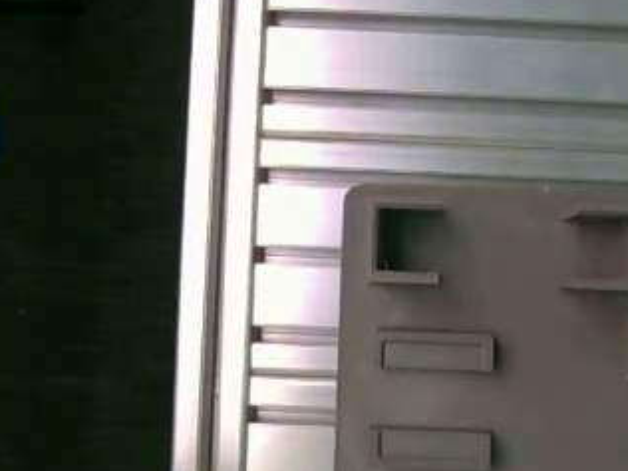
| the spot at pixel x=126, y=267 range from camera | 1.29 m |
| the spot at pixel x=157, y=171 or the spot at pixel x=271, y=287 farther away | the spot at pixel x=157, y=171 |
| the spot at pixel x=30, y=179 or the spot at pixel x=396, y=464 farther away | the spot at pixel x=30, y=179 |
